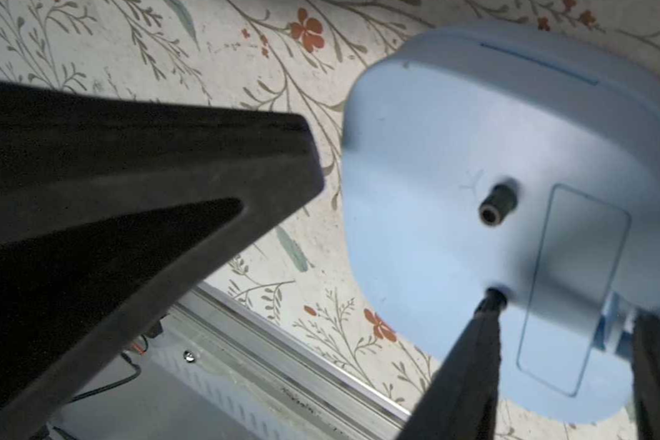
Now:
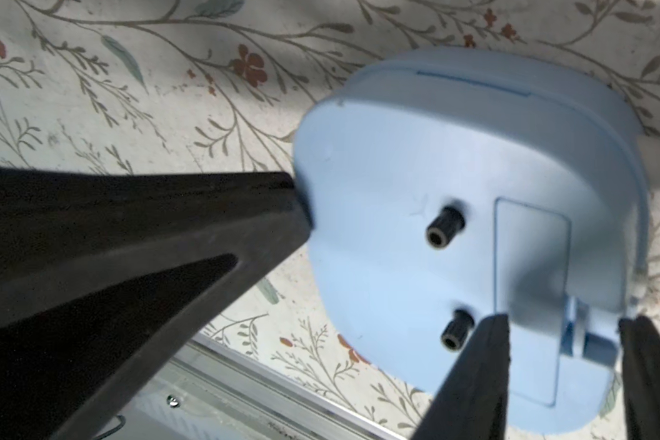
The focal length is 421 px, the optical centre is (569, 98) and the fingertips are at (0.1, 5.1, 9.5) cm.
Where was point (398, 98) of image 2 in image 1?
[461, 67]
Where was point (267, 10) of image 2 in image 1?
out of view
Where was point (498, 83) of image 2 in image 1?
[565, 67]
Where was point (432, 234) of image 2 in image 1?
[486, 211]
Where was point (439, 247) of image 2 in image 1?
[490, 225]
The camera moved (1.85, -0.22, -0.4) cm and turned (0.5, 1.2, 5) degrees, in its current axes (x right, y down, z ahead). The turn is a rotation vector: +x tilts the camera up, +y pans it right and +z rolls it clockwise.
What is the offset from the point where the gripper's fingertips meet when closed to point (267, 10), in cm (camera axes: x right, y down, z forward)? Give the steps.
In image 1: out of view, so can't triangulate
Depth ≈ 14.7 cm
Right of the camera ≈ -10.5 cm
Down from the camera ≈ -2.9 cm
From the fingertips = (right, down, depth) - fingertips = (-10.5, -2.9, 14.7) - (0.1, 5.1, 9.5) = (-10.6, -8.0, 5.2) cm
Would closing now pinch that exact spot? no
